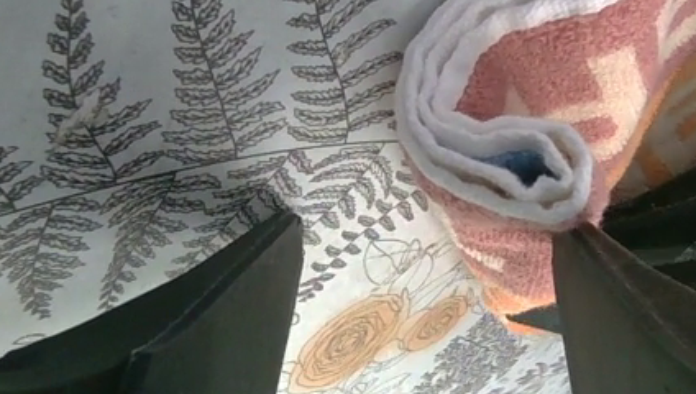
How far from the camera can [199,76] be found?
113 mm

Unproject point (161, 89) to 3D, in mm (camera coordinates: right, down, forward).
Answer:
(-28, -17, 111)

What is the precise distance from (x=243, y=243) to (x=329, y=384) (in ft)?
0.36

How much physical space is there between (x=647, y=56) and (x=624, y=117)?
0.65 inches

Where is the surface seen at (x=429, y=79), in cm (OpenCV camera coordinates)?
(1.5, -2.2, 13.1)

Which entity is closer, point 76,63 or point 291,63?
point 76,63

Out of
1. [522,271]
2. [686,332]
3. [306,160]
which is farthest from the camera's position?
[522,271]

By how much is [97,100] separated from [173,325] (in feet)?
0.12

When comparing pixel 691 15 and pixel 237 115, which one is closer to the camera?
pixel 237 115

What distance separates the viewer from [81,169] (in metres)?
0.11

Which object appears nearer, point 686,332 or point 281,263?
point 686,332

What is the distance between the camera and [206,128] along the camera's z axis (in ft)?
0.40

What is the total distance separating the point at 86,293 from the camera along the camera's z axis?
0.436 feet

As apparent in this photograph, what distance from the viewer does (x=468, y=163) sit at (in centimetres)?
13.2

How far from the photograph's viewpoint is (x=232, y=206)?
13.9cm

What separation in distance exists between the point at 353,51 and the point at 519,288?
89 mm

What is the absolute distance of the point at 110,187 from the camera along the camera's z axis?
119mm

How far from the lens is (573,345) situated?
124mm

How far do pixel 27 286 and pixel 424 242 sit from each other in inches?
4.03

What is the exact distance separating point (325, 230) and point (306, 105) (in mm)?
40

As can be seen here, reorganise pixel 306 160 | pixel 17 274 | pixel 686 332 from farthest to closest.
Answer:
1. pixel 306 160
2. pixel 17 274
3. pixel 686 332

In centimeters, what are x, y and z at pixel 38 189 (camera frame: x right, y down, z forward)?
(-4.6, -0.1, 11.2)

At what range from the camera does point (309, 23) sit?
0.12 meters
